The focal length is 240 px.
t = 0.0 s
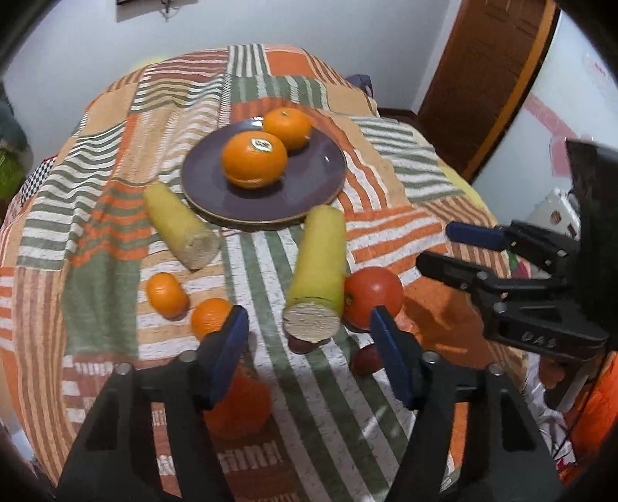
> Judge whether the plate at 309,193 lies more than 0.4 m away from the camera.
No.
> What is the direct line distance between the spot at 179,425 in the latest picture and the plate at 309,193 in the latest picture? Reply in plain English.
Straight-line distance, the spot at 179,425 in the latest picture to the plate at 309,193 in the latest picture: 0.229 m.
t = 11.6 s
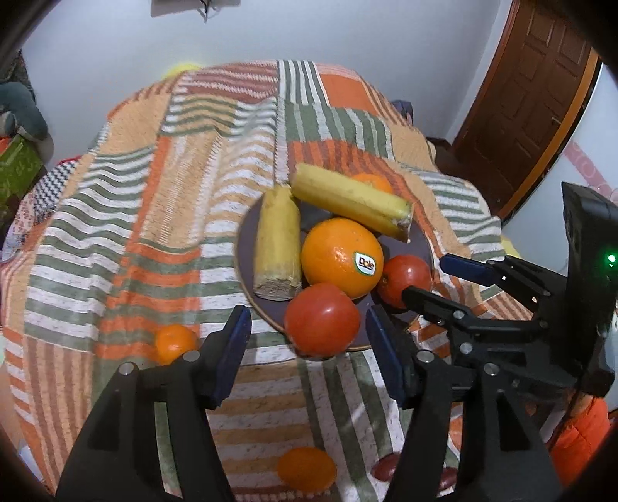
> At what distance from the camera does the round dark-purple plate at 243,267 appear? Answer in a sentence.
Relative to the camera, the round dark-purple plate at 243,267 sits at a depth of 0.195 m.
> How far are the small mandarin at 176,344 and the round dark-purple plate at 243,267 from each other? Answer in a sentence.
Between the small mandarin at 176,344 and the round dark-purple plate at 243,267, the distance is 0.086 m.
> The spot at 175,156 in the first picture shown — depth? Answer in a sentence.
The z-distance from the camera to the spot at 175,156 in the first picture shown is 0.248 m.
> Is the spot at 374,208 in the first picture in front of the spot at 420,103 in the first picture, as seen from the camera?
Yes.
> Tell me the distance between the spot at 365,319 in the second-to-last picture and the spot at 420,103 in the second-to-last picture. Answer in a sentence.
Measured in 3D, the distance from the spot at 365,319 in the second-to-last picture to the spot at 420,103 in the second-to-last picture is 2.350 m.
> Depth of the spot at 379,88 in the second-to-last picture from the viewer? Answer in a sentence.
The spot at 379,88 in the second-to-last picture is at a depth of 1.531 m.
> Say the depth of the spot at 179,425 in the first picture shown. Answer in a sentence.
The depth of the spot at 179,425 in the first picture shown is 0.043 m.
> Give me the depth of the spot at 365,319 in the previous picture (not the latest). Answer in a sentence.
The distance from the camera to the spot at 365,319 in the previous picture (not the latest) is 0.151 m.
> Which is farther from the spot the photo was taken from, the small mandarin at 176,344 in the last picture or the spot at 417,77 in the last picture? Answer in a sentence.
When the small mandarin at 176,344 in the last picture and the spot at 417,77 in the last picture are compared by camera distance, the farther is the spot at 417,77 in the last picture.
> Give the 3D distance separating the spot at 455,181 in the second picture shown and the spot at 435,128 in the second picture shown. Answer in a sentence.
The spot at 455,181 in the second picture shown and the spot at 435,128 in the second picture shown sit about 1.831 m from each other.
